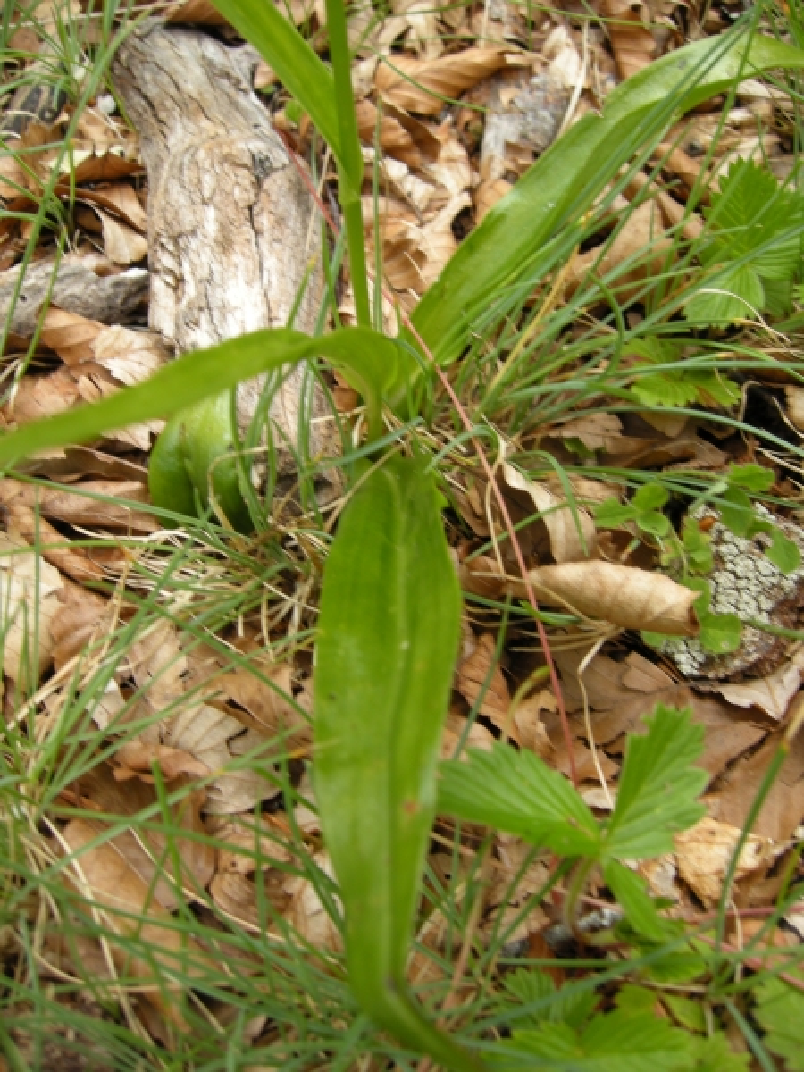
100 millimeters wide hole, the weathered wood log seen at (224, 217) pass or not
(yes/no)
yes

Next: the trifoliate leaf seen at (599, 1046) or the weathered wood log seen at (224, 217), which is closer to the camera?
trifoliate leaf

